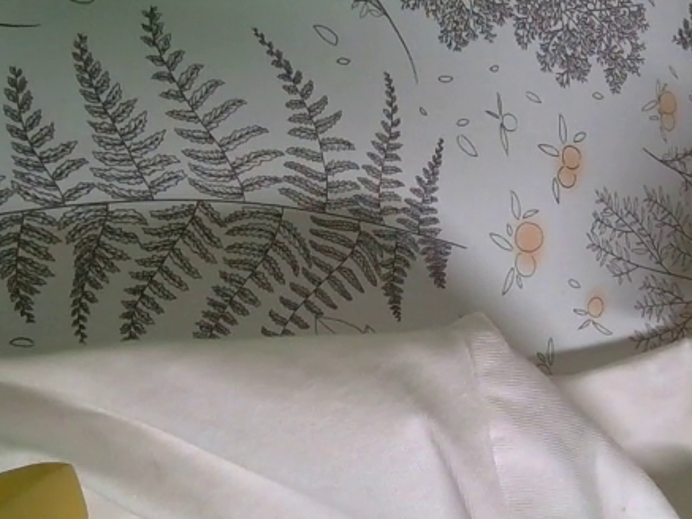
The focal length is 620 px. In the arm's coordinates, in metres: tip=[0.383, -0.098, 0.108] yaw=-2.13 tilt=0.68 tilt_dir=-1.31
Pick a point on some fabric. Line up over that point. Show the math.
Fabric: pixel (409, 486)
Spot straight below the gripper: (267, 416)
Gap right in the picture ~ 0.033 m
Gap up in the picture ~ -0.019 m
Picture right, in the arm's axes = (cos(yaw), sin(yaw)) = (cos(-2.13), sin(-2.13)) = (-0.531, -0.848)
Picture up, in the arm's axes = (-sin(yaw), cos(yaw)) = (0.848, -0.531)
Move = gap right * picture right + gap up * picture up = 0.033 * (-0.531, -0.848) + (-0.019) * (0.848, -0.531) = (-0.034, -0.018) m
Target = tip + move = (0.383, -0.098) + (-0.034, -0.018) = (0.349, -0.116) m
Distance to move = sqrt((-0.034)**2 + (-0.018)**2) = 0.038 m
Lined up already (within 0.02 m)? 0.038 >= 0.02, so no
